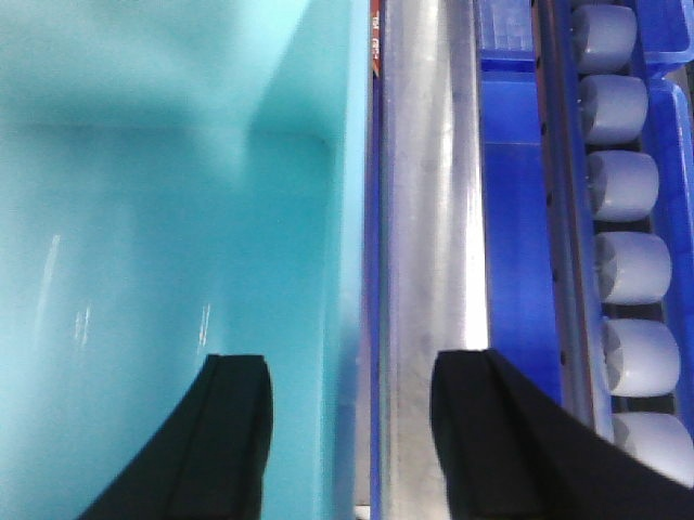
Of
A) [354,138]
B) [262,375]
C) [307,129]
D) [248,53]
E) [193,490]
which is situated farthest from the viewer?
[307,129]

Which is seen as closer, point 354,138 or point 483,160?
point 354,138

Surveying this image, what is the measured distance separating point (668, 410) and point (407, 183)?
133mm

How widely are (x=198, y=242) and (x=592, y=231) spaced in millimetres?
160

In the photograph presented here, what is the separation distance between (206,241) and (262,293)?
0.031 meters

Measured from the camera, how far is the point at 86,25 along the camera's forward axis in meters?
0.189

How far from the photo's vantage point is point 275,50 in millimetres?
191

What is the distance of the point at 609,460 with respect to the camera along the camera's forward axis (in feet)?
0.246

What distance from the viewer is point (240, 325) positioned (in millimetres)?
203

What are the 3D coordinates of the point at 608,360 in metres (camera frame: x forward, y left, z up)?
(0.208, -0.100, -0.044)

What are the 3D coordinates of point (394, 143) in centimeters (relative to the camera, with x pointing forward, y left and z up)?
(19.3, -1.7, 3.6)

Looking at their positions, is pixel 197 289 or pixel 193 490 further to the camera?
pixel 197 289

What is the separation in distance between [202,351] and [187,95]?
9.6 centimetres

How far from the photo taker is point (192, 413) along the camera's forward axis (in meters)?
0.092

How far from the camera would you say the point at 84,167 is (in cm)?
22.2

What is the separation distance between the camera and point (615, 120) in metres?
0.228

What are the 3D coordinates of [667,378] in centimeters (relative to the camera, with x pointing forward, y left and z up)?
(20.1, -11.8, -4.9)

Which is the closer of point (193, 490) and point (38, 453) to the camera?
point (193, 490)

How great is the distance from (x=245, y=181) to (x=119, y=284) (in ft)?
0.209

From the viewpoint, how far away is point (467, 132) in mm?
196

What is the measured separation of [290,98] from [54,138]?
9.3cm

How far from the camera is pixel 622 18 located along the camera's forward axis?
238 millimetres

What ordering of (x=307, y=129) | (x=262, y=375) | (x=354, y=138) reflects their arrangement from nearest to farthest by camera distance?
(x=262, y=375) < (x=354, y=138) < (x=307, y=129)
